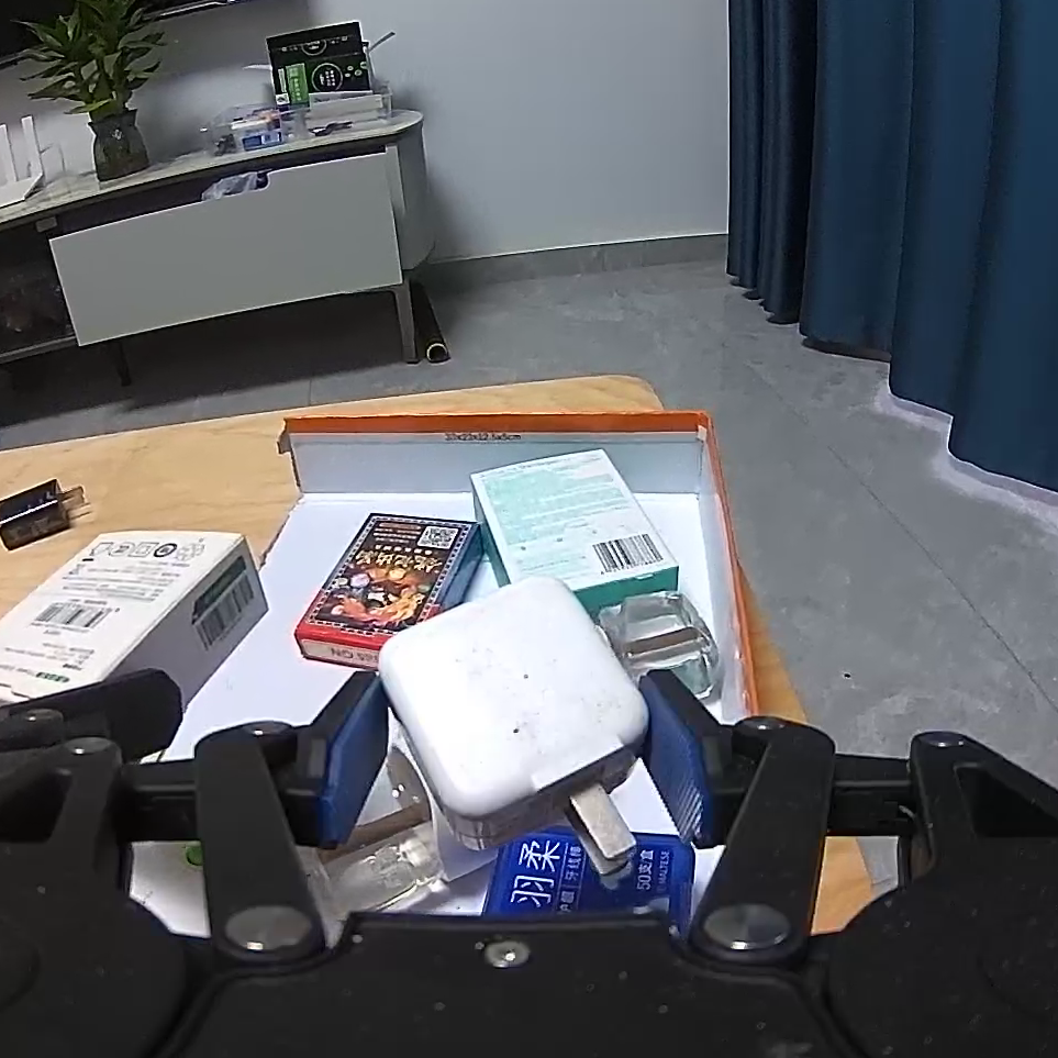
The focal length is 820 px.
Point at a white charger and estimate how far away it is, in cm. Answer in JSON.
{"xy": [523, 717], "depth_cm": 12.6}
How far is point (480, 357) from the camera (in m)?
1.523
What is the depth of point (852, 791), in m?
0.086
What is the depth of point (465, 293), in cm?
178.1
